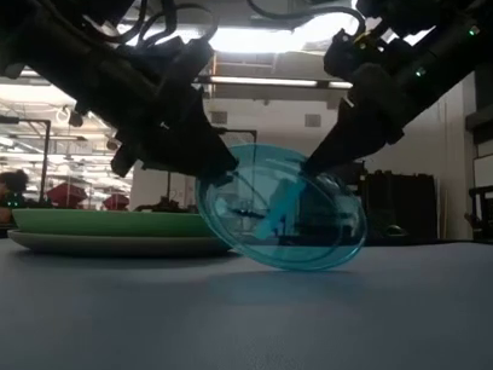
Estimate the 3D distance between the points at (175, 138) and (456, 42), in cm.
26.7
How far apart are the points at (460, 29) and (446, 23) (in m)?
0.015
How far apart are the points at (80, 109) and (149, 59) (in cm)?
7.5
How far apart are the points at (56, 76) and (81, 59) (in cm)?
2.7
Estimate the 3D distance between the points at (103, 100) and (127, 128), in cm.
3.0
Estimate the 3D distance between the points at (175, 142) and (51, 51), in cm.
12.1
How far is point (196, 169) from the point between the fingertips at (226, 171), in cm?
2.9
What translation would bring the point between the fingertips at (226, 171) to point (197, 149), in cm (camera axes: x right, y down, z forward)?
-2.3, -1.8, -4.0
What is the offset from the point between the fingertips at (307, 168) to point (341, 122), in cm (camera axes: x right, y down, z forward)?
2.9, -4.4, -2.5
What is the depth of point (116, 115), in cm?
33.7
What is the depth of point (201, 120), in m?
0.355
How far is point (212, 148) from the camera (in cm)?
35.9
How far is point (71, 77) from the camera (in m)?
0.326
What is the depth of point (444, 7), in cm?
38.4
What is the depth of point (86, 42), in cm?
32.4
